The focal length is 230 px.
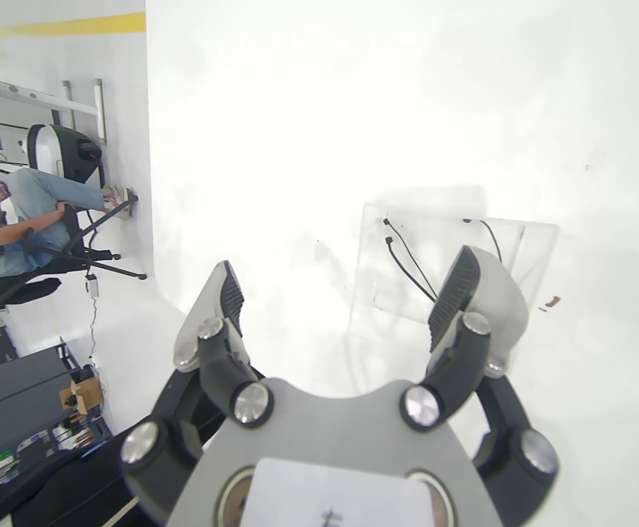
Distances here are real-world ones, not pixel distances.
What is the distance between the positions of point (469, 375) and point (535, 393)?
5.32 inches

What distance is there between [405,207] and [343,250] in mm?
62

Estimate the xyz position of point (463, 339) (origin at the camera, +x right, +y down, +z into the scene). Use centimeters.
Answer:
(3.9, 2.9, 6.9)

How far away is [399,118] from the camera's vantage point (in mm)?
154

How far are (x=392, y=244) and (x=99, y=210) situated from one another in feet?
8.28

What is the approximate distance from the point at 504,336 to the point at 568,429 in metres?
0.14

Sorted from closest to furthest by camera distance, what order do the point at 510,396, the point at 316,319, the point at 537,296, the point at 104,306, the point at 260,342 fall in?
the point at 510,396 → the point at 537,296 → the point at 316,319 → the point at 260,342 → the point at 104,306

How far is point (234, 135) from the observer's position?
23.2cm

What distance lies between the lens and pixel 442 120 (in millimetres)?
142

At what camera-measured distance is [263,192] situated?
225 mm

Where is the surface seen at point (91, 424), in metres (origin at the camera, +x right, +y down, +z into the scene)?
(-3.619, 2.599, 3.214)

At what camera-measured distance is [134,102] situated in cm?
158.5

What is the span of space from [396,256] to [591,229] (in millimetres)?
106

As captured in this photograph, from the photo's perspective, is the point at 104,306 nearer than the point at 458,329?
No

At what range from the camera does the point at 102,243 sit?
7.469 feet

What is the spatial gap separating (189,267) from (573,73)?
40.2 cm

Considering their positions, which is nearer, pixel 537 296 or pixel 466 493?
pixel 466 493

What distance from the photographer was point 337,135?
0.18m

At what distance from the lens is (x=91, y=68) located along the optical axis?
182.0 cm

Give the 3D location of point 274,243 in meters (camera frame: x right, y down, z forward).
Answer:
(-0.066, -0.003, 0.228)

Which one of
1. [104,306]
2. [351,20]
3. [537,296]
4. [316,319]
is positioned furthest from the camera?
[104,306]

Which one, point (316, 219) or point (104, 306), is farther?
point (104, 306)

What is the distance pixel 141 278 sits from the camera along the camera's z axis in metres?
1.90
